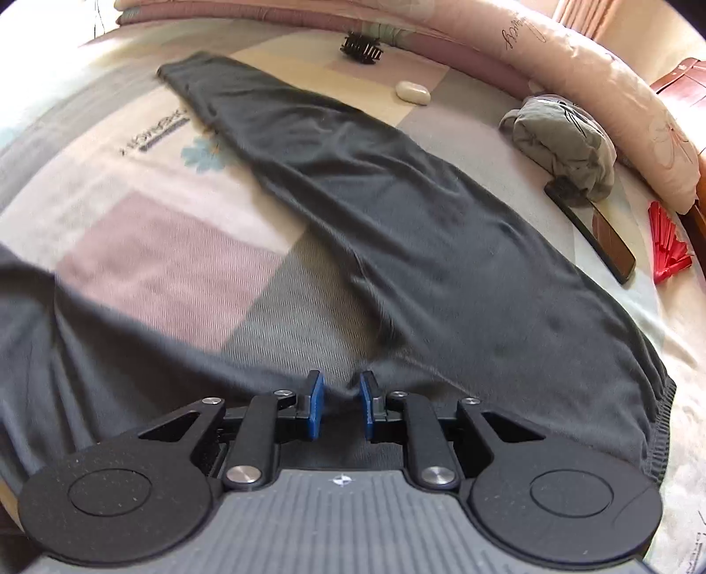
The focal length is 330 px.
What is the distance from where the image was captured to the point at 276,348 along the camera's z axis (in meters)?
0.19

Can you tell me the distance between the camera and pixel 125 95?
334 mm

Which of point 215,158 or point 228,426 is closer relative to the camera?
point 228,426

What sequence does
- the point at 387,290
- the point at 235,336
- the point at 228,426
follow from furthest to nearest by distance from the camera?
1. the point at 387,290
2. the point at 235,336
3. the point at 228,426

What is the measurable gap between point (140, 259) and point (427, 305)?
209 millimetres

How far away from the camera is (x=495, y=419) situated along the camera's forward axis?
7.8cm

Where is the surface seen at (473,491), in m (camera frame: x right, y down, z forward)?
(0.023, 0.032, 0.047)

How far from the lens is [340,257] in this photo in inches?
8.85

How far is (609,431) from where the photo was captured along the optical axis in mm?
177

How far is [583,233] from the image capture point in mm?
313

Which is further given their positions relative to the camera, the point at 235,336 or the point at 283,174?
the point at 283,174

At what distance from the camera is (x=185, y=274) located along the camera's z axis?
208 millimetres

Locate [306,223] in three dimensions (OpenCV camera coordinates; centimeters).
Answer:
(-2.8, -6.1, 24.4)

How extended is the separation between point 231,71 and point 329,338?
431 mm

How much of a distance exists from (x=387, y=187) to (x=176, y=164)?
0.662ft

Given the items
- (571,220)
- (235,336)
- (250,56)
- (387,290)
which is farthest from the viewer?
(250,56)

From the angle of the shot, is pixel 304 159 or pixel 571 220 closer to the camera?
pixel 304 159

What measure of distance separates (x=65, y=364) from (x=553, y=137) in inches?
22.07

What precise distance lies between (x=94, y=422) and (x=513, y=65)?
0.80 meters

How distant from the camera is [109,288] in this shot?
0.19m

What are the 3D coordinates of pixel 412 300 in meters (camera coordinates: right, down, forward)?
(0.046, -0.003, 0.215)

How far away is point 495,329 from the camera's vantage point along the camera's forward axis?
8.50 inches

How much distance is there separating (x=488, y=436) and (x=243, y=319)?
164 mm
